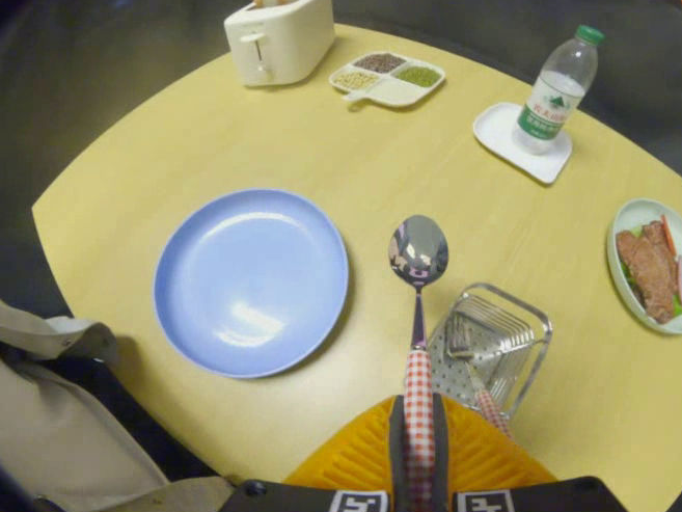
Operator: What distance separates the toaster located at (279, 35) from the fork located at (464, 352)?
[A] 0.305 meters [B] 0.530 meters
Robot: [B]
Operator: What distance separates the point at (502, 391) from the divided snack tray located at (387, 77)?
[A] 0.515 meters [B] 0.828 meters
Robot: [A]
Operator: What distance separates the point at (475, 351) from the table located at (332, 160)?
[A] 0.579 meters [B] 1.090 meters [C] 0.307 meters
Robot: [C]
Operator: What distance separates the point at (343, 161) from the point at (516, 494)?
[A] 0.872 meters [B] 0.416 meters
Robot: [B]
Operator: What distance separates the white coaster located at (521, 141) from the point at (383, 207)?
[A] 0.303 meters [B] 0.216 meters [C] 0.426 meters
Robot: [B]
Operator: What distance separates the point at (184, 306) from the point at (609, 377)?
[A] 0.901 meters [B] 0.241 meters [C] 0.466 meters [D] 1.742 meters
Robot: [C]
